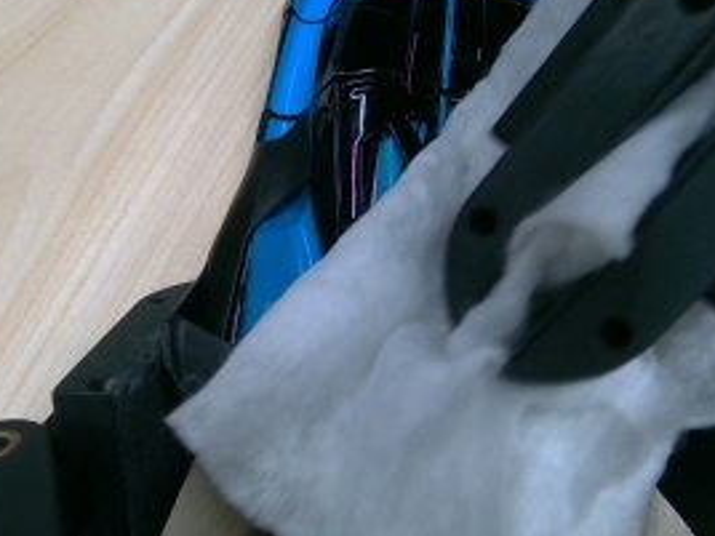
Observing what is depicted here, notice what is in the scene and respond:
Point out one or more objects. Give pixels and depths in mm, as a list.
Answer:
- wipe [430, 428]: 56 mm

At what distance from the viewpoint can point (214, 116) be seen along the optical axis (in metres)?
0.14

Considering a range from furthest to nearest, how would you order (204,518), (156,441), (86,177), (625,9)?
(86,177)
(204,518)
(156,441)
(625,9)

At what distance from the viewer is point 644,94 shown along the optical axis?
0.05 metres

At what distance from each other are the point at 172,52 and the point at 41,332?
0.08 metres

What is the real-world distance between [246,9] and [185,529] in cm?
12.7

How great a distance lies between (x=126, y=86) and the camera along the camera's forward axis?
0.14 metres

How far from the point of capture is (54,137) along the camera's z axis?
13.4cm

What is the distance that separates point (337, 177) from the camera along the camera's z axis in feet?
0.28

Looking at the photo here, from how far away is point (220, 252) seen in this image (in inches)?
3.24

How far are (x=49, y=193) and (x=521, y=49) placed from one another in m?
0.11

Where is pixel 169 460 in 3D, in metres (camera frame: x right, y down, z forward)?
(-0.024, 0.025, 0.074)

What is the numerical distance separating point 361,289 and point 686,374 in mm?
32

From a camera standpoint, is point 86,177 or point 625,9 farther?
point 86,177

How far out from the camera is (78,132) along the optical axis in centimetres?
13.5

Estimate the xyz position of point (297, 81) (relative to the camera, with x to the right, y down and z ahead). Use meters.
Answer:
(-0.010, -0.031, 0.098)

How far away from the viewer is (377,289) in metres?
0.06

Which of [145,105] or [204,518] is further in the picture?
[145,105]
